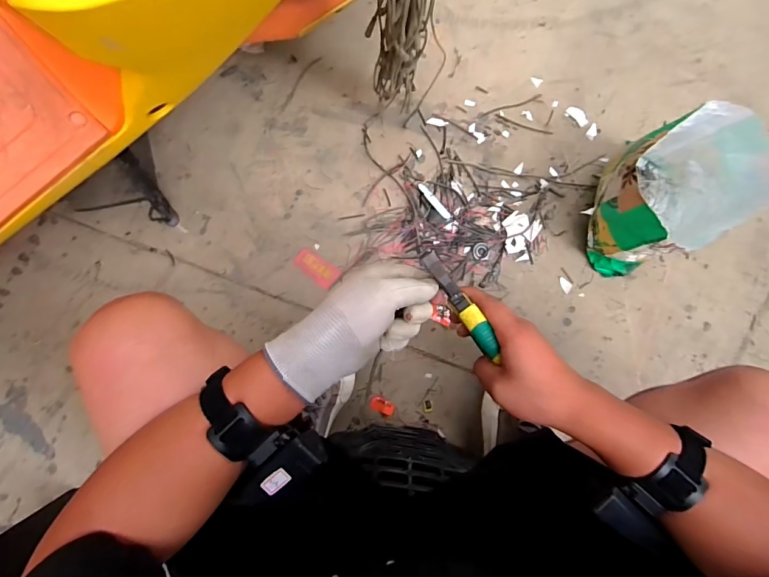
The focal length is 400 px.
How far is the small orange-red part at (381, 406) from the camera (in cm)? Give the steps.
Endpoints: (371, 399), (393, 413)
True size ≈ 5.4 cm
Size in pixels = √((393 − 371)² + (413 − 399)²) = 26 px
Depth = focal length × true size ÷ size in pixels = 400 × 5.4 ÷ 26 = 83.1 cm
